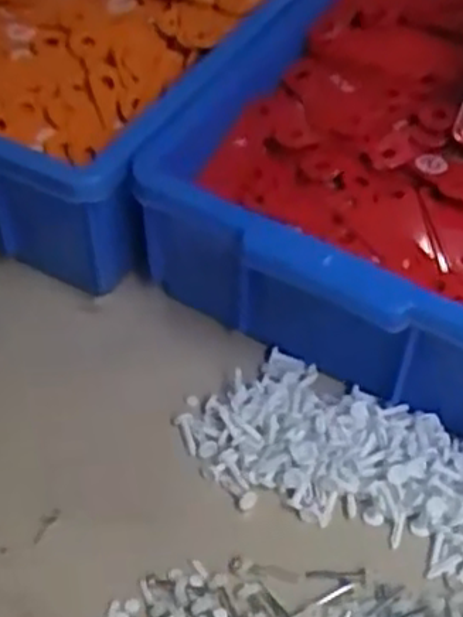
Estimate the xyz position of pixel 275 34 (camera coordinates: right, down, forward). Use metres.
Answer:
(0.026, -0.158, 0.570)

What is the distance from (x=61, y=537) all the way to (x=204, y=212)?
6.90 inches

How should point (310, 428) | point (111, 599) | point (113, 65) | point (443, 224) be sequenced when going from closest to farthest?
point (111, 599)
point (310, 428)
point (443, 224)
point (113, 65)

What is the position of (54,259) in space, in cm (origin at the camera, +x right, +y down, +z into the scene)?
(-10.4, -2.6, 54.7)

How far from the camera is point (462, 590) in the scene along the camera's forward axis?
423mm

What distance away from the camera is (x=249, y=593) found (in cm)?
42.2

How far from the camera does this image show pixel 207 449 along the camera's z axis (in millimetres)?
476

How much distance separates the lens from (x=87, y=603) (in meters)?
0.418

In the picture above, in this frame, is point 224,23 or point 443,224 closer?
point 443,224

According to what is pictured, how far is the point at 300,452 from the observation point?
0.465 m

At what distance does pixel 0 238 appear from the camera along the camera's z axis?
21.93 inches

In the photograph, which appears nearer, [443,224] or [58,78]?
[443,224]

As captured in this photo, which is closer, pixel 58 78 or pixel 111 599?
pixel 111 599

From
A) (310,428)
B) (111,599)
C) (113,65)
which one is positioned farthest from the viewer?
(113,65)

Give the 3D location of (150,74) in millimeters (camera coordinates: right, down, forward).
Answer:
(-48, -135, 572)

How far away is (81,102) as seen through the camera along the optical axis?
1.867 ft

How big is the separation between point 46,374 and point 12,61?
0.650 ft

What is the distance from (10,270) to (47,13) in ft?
0.548

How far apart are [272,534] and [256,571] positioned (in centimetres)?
2.4

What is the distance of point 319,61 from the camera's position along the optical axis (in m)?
0.570

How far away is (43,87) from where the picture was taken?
0.574 m

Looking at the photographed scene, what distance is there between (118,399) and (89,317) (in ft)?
0.191

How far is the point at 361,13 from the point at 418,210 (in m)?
0.135
